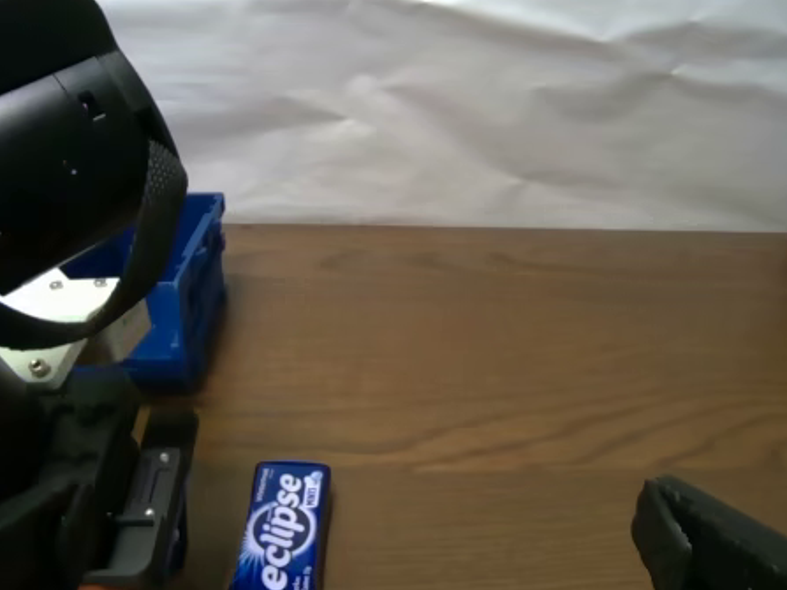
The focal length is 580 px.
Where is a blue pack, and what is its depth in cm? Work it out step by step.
Location: (277, 582)
Edge pixels: (243, 533), (324, 541)
Apparent span = √((324 - 243)² + (541 - 533)²) = 81 px
Actual span ≈ 3.7 cm
Distance = focal length × actual span / apparent span = 580 × 3.7 / 81 = 26.5 cm
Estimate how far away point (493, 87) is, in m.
0.555
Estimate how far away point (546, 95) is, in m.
0.561
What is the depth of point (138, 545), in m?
0.177
